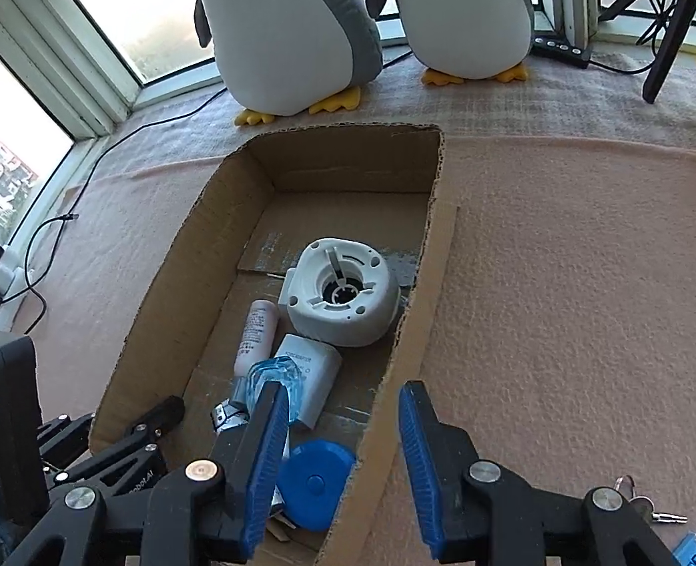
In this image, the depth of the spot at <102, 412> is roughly 0.22 metres.
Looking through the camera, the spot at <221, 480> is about 0.07 metres away.
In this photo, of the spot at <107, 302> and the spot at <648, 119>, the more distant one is the spot at <107, 302>.
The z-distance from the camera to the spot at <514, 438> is 0.20 metres.
